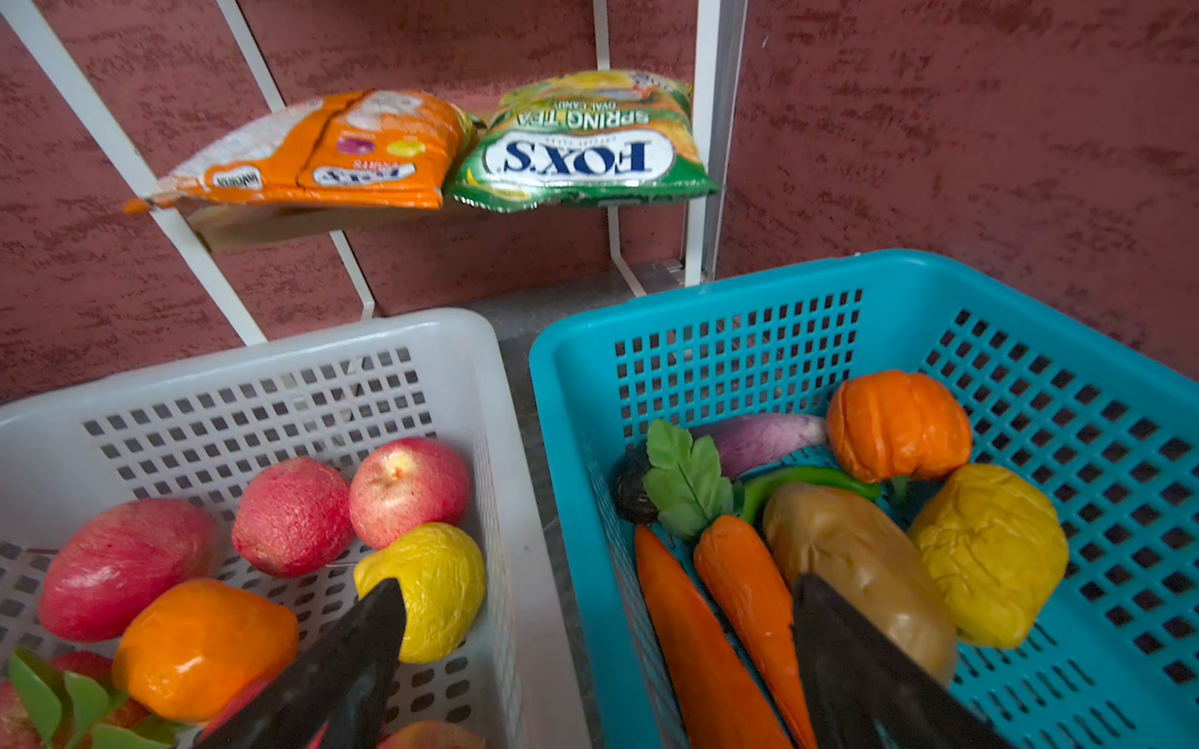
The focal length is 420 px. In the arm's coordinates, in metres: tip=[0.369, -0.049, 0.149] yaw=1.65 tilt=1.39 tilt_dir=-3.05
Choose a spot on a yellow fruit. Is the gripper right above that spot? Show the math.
Yellow fruit: at (434, 557)
Going straight down, the gripper lands at: (600, 662)
Error right in the picture ~ -0.077 m
Error up in the picture ~ 0.057 m
Picture right, in the arm's axes = (cos(yaw), sin(yaw)) = (cos(1.65), sin(1.65)) = (-0.079, 0.997)
Picture up, in the arm's axes = (-sin(yaw), cos(yaw)) = (-0.997, -0.079)
Move = error right * picture right + error up * picture up = -0.077 * (-0.079, 0.997) + 0.057 * (-0.997, -0.079) = (-0.051, -0.081) m
Target = tip + move = (0.369, -0.049) + (-0.051, -0.081) = (0.318, -0.130) m
Distance to move = sqrt((-0.051)**2 + (-0.081)**2) = 0.096 m
Lined up (within 0.02 m)? 0.096 >= 0.02, so no
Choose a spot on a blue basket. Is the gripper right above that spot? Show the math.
Blue basket: at (1084, 414)
Going straight down, the gripper lands at: (600, 662)
Error right in the picture ~ 0.224 m
Error up in the picture ~ 0.093 m
Picture right, in the arm's axes = (cos(yaw), sin(yaw)) = (cos(1.65), sin(1.65)) = (-0.079, 0.997)
Picture up, in the arm's axes = (-sin(yaw), cos(yaw)) = (-0.997, -0.079)
Move = error right * picture right + error up * picture up = 0.224 * (-0.079, 0.997) + 0.093 * (-0.997, -0.079) = (-0.110, 0.216) m
Target = tip + move = (0.369, -0.049) + (-0.110, 0.216) = (0.259, 0.167) m
Distance to move = sqrt((-0.110)**2 + 0.216**2) = 0.242 m
Lined up (within 0.02 m)? 0.242 >= 0.02, so no
